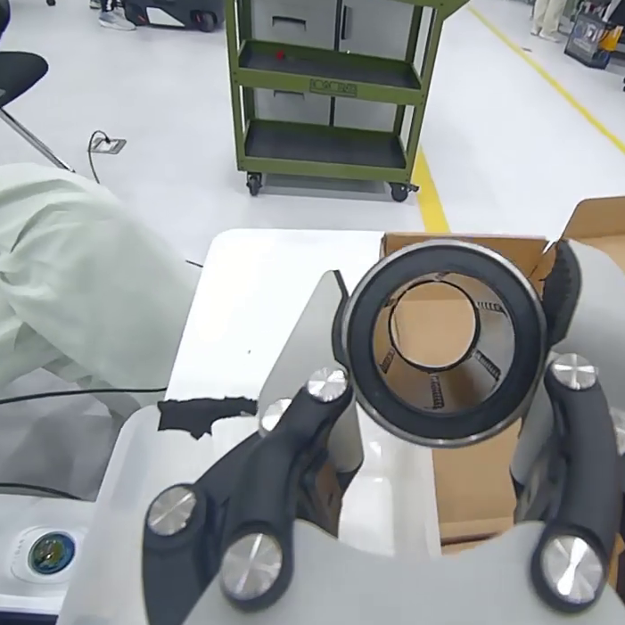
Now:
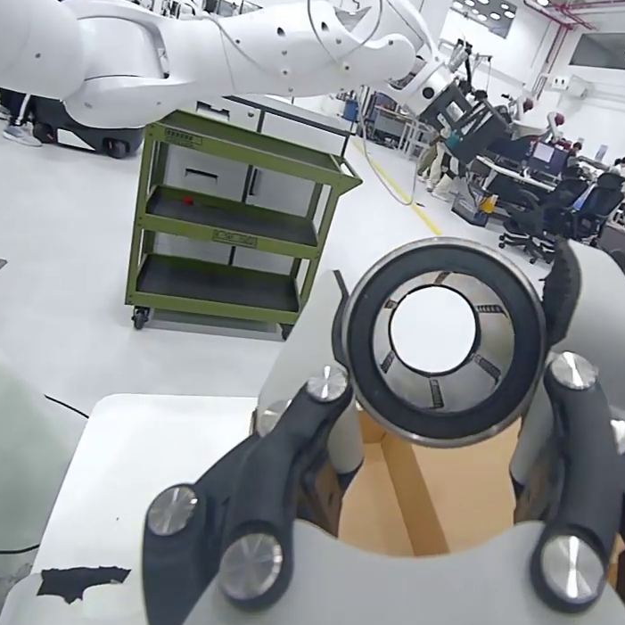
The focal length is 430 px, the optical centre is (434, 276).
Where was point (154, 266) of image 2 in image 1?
[259, 131]
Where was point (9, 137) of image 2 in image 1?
[104, 24]
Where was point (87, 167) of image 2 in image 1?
[182, 44]
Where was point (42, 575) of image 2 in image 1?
[159, 408]
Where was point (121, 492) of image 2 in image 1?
[249, 326]
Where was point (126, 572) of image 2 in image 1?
[254, 407]
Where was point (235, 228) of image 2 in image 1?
[332, 75]
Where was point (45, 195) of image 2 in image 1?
[150, 75]
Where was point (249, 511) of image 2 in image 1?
on the gripper
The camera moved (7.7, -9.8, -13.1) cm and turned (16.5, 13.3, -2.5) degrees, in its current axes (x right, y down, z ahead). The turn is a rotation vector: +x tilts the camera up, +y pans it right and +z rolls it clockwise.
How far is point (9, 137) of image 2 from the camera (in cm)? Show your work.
Match in image 1: (104, 24)
Lens distortion: too large to triangulate
Depth by eye ≈ 250.5 cm
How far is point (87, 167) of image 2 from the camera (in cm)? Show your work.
Match in image 1: (182, 44)
Lens distortion: too large to triangulate
Depth by eye ≈ 255.7 cm
